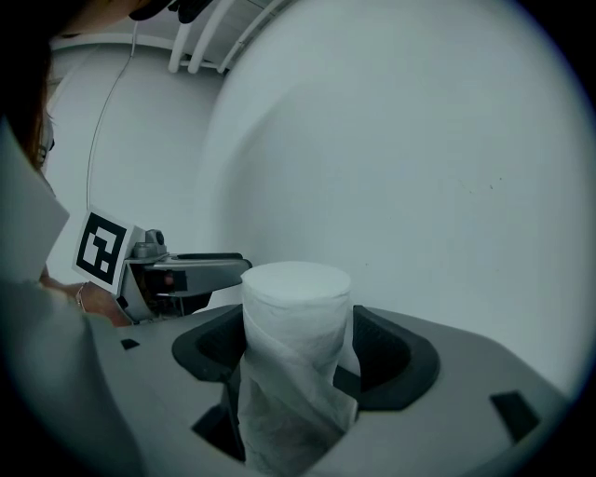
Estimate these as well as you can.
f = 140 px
- does the camera sit more than 40 mm from the spot at (x=362, y=183)
- yes
- What is the Euclidean distance between the spot at (x=200, y=177) and the spot at (x=314, y=164) in millimeters? Tell me briefly.
- A string stretched from the spot at (x=200, y=177) to the spot at (x=314, y=164) would measure 803 mm.
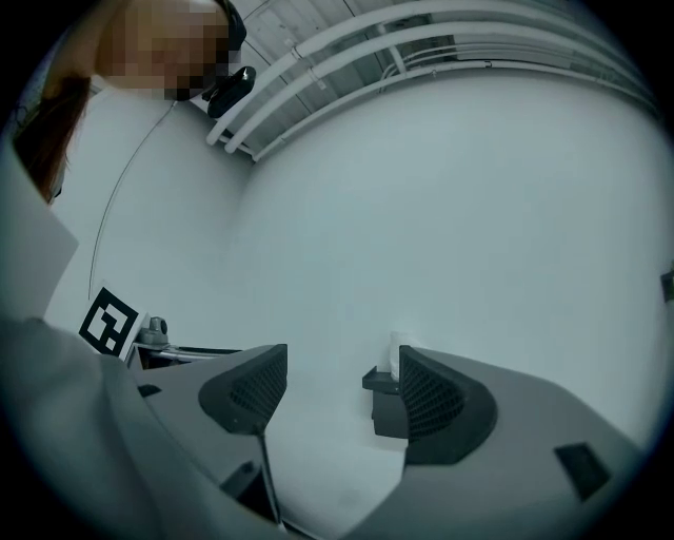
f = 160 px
- does the camera sit more than 3000 mm from the spot at (x=235, y=195)
- no
- What is the Euclidean distance between the spot at (x=389, y=332) and the spot at (x=343, y=277) in millimeters? Tell me briefly.
- A string stretched from the spot at (x=389, y=332) to the spot at (x=343, y=277) would measure 196 mm.
